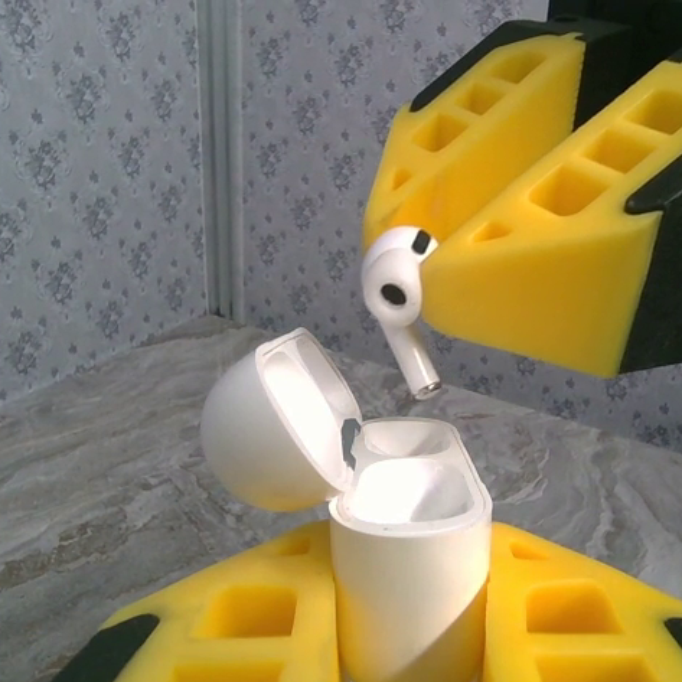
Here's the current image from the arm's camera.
In standard image coordinates, where y grows downward, which of the white earbud at pixel [391, 284] or the lid has the smaller y value?
The white earbud

Drawing a vertical line through the lid, how many of the white earbud at pixel [391, 284] and the lid lie strictly to its right in the picture: none or one?
One

Which side of the white earbud at pixel [391, 284], left or right from the camera's view, is nearer to the lid for a hand to reach in?
Left

To get the lid sharp after focusing on the white earbud at pixel [391, 284], would the focus have to move farther out?
No

